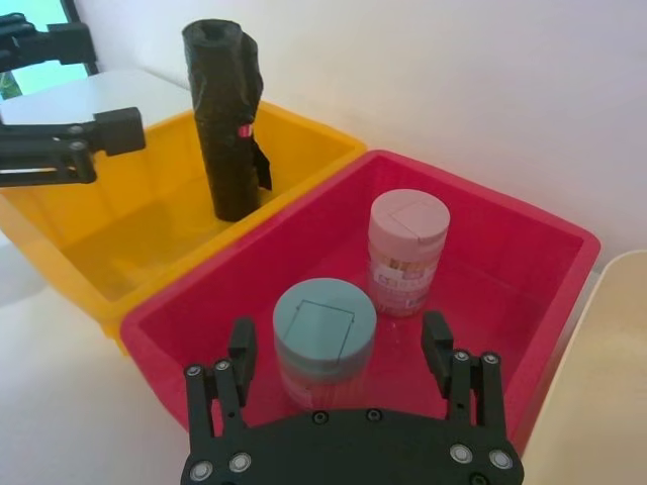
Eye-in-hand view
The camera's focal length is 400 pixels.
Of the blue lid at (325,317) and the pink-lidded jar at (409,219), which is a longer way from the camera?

I think the pink-lidded jar.

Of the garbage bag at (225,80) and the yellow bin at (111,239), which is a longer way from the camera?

I think the yellow bin.

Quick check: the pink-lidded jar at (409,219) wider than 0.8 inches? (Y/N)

Y

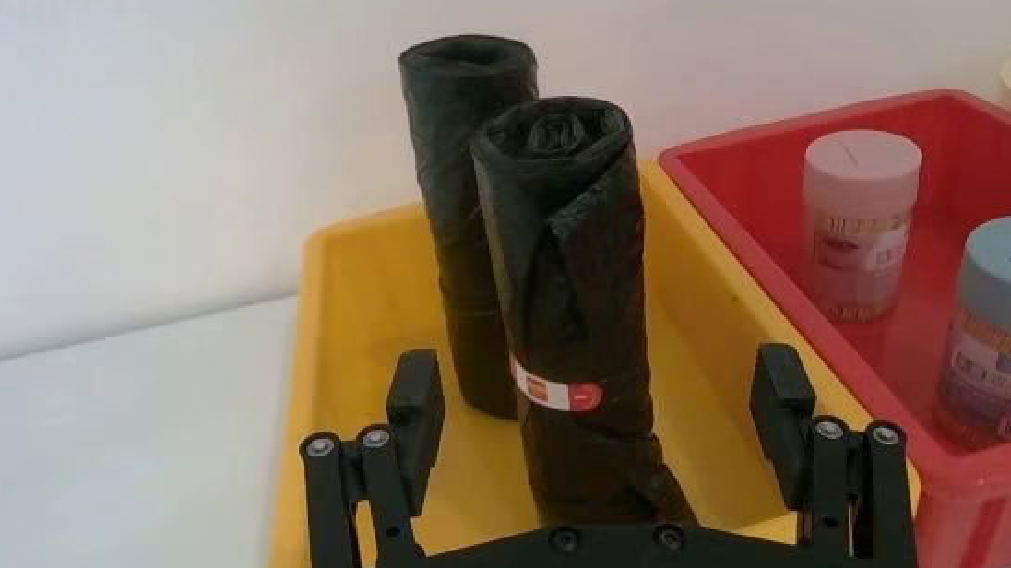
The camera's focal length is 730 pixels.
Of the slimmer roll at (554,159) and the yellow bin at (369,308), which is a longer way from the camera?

I think the yellow bin.

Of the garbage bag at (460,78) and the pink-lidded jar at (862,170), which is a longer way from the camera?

I think the pink-lidded jar.

